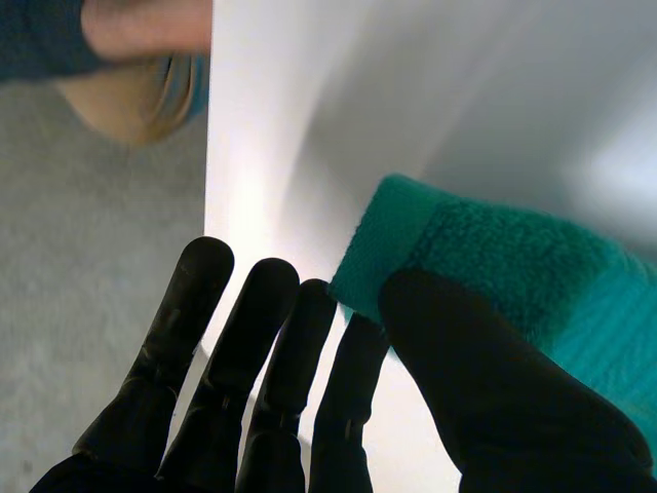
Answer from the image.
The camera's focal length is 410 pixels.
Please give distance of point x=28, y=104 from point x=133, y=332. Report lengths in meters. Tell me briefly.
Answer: Around 0.54 metres, point to point.
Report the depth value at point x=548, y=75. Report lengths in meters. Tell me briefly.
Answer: The depth is 0.14 metres.
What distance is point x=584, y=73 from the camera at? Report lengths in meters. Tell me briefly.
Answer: Depth: 0.13 metres.
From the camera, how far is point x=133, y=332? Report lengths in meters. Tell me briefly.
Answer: The camera is 0.63 metres from point x=133, y=332.
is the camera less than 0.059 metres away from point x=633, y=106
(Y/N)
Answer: N
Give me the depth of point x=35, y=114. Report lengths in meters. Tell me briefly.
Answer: Roughly 0.79 metres.
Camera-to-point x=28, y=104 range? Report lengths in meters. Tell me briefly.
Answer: Close to 0.80 metres.
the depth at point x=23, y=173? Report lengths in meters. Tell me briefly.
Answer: Its depth is about 0.72 metres.
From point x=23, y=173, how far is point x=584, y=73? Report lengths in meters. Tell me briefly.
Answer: Close to 0.88 metres.
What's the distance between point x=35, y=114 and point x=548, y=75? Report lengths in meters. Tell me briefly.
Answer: ~0.96 metres
